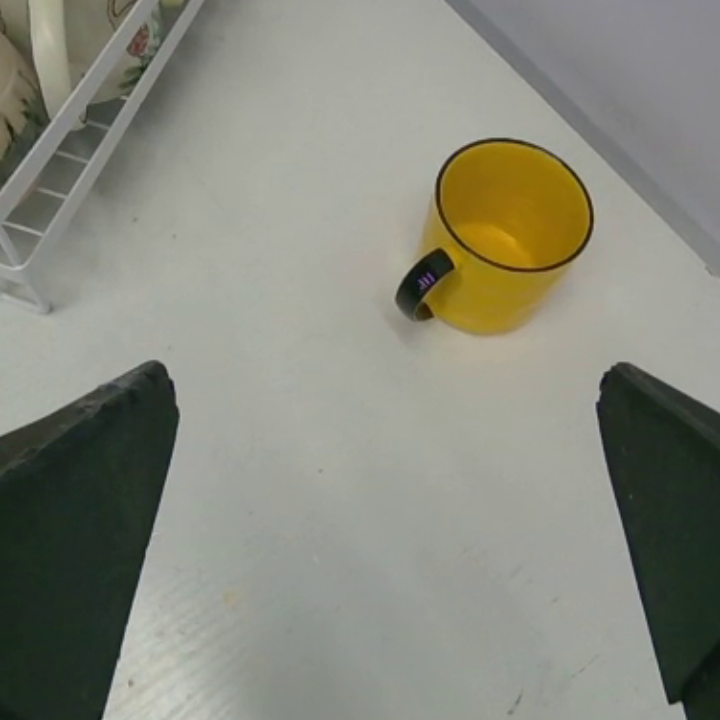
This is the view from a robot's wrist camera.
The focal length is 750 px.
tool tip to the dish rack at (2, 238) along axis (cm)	16.3
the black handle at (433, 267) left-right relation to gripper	right
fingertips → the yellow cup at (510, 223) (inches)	13.4
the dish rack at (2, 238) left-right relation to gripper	left
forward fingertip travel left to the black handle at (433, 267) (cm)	17.6
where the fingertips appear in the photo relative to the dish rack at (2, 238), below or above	below
